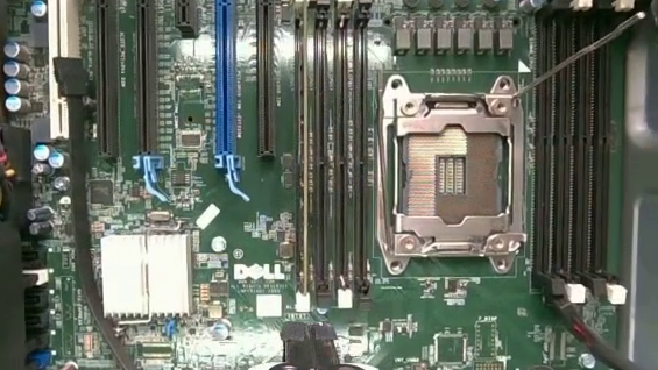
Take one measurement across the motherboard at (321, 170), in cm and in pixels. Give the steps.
Real span ~ 30.3 cm
Edge pixels: (35, 174), (619, 166)
Span in the image = sqrt((619 - 35)**2 + (174 - 166)**2) = 584 px
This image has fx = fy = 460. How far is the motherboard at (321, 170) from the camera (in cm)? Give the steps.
Depth = focal length * real span / span in the image = 460 * 30.3 / 584 = 23.9 cm
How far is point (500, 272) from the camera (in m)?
0.240
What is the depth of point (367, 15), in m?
0.223
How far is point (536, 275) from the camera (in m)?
0.236
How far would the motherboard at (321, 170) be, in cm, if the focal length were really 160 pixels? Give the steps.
Depth = focal length * real span / span in the image = 160 * 30.3 / 584 = 8.3 cm
